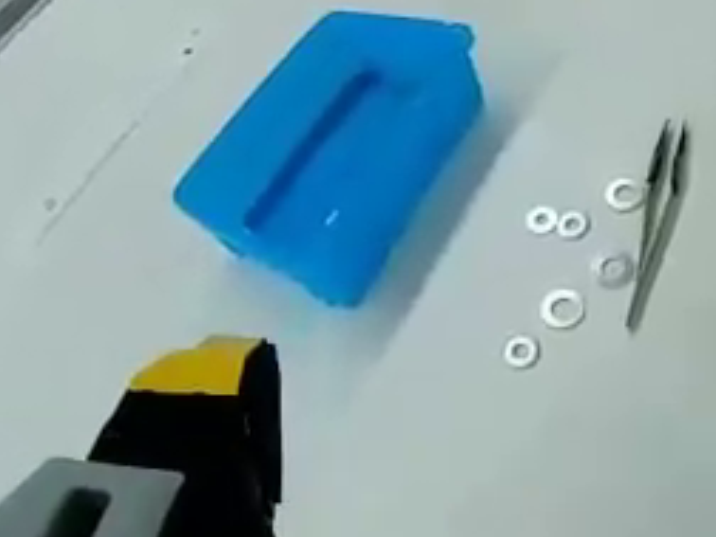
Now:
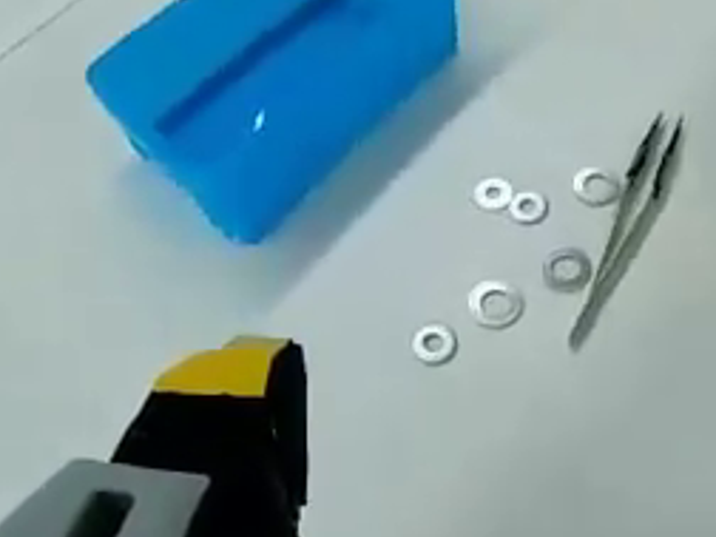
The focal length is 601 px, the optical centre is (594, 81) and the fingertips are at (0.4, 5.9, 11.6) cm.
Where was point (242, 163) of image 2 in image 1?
[330, 240]
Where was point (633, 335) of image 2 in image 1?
[679, 314]
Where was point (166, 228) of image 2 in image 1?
[271, 312]
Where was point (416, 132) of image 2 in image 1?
[466, 182]
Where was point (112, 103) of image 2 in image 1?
[200, 215]
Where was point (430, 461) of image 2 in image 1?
[533, 446]
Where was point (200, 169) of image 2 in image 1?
[295, 253]
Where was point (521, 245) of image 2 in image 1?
[573, 257]
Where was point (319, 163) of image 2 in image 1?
[393, 225]
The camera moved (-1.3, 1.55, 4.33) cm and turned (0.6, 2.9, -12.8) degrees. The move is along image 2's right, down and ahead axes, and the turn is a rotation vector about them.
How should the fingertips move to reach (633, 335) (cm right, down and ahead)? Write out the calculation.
In image 1: (679, 314)
Lens distortion: noticeable, but triangulation still works here
Without the rotation = (679, 314) rotated by (-0.6, -2.9, 12.8) degrees = (594, 330)
Shift in x = 594 - 633 = -39 px
Pixels from centre = 594 - 594 = 0 px
Depth = (focal length * move right - pixels from centre * move ahead) / shift = (601 * (-1.3) - 0 * 4.33) / (-39) = (-781.3 - 0) / (-39) = -781.3 / (-39) = 20.0 cm
Right of the camera ≈ 1.4 cm
Down from the camera ≈ 9.0 cm
Offset = (right, down, depth) - fingertips = (1.4, 9.0, 20.0) - (0.4, 5.9, 11.6) = (1.0, 3.1, 8.4) cm
Between the fingers? no
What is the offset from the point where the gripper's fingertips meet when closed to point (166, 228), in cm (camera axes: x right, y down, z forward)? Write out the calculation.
In image 1: (271, 312)
Lens distortion: too large to triangulate
Depth ≈ 21.1 cm
Right of the camera ≈ -19.0 cm
Down from the camera ≈ 6.6 cm
Offset = (right, down, depth) - fingertips = (-19.0, 6.6, 21.1) - (0.4, 5.9, 11.6) = (-19.4, 0.7, 9.5) cm
Between the fingers? no
